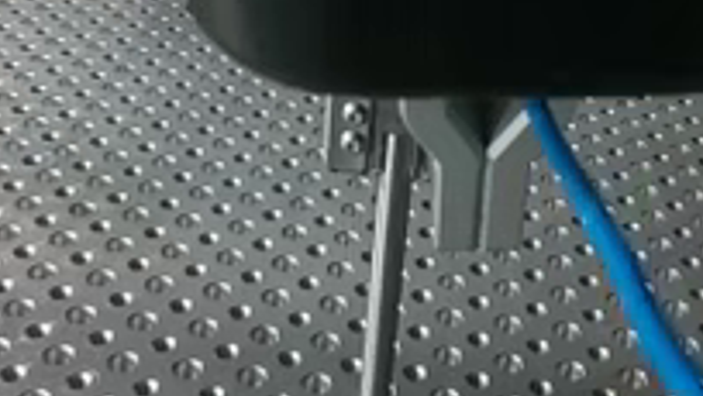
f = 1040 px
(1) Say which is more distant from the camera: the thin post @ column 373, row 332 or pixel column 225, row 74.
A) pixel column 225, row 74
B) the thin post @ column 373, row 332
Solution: A
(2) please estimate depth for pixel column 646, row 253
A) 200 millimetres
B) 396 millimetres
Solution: B
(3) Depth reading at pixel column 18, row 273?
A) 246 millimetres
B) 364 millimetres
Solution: B
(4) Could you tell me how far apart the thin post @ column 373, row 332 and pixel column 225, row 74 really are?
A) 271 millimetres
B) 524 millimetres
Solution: A
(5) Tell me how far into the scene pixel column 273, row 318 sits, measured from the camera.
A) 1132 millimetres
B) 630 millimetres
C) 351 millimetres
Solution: C
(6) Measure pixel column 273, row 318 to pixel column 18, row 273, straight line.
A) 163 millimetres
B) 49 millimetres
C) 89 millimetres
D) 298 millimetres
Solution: C
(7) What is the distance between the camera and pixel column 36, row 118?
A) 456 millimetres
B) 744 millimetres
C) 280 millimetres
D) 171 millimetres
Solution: A
